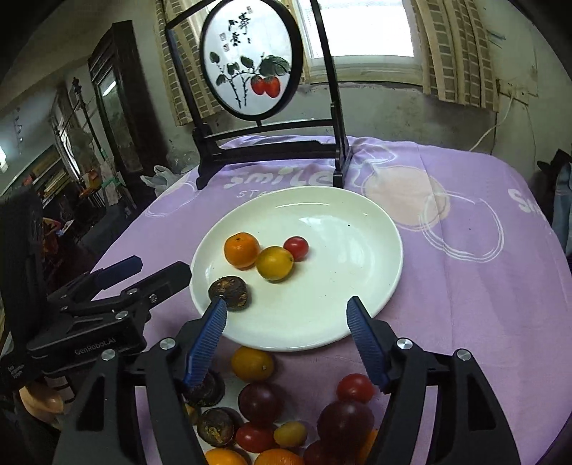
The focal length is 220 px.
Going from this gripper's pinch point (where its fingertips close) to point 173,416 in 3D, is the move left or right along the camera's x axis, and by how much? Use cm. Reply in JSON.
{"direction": "left", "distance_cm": 3.2}

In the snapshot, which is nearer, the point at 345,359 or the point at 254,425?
the point at 254,425

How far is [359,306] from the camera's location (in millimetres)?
104

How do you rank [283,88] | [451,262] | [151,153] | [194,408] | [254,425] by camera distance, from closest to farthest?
[254,425] < [194,408] < [451,262] < [283,88] < [151,153]

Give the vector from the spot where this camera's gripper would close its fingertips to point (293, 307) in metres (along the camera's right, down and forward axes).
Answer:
(0.006, 0.031, 0.099)

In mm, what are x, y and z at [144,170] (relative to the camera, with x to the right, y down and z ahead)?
(-1053, -545, 1315)

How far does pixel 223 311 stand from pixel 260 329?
0.112 metres

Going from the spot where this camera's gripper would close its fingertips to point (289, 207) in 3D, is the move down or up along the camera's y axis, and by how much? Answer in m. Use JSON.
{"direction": "up", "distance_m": 0.094}

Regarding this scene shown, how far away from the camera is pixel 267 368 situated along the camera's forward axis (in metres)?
0.164

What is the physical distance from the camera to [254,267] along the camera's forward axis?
0.920ft

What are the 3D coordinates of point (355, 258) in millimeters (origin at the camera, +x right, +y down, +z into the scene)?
(82, 18, 257)

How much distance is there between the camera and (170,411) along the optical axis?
0.135 feet

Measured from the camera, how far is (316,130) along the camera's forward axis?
98.4cm

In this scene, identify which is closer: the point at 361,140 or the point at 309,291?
the point at 309,291

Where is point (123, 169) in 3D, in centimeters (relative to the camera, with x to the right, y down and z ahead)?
(-140.5, -64.1, 142.1)

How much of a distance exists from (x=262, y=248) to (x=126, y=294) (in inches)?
8.65

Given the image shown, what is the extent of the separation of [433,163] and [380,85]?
2.106 feet

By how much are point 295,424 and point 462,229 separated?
12.22 inches

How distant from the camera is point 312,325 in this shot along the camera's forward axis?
0.677ft

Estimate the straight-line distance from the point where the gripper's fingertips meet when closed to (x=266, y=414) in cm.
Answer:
9.8

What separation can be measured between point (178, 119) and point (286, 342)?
4.130 ft

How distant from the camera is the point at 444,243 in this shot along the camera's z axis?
0.235 meters

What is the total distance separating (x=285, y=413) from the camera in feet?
0.503

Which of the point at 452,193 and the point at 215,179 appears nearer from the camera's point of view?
the point at 452,193

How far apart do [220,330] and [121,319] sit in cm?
5.1

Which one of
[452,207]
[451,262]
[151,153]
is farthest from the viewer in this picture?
[151,153]

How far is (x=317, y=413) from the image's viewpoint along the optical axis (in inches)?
5.85
